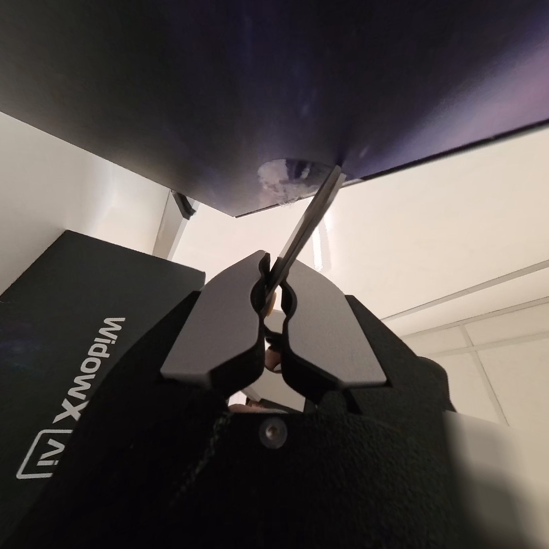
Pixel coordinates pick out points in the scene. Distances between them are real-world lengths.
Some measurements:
distance from the point at column 372, row 122 to the point at column 190, row 380 = 0.09 m
the pale wall located at column 445, row 237 vs the scissors located at column 309, row 220 nearer camera = the scissors
greater camera distance (the point at column 400, row 39, the point at column 190, row 380) = the point at column 190, row 380
farther from camera (the point at column 372, row 122 vs the point at column 405, row 530) = the point at column 372, row 122
the point at column 133, row 280 range from camera = 0.44 m
less depth (the point at column 452, row 313 vs the point at column 89, row 466) = the point at column 89, row 466
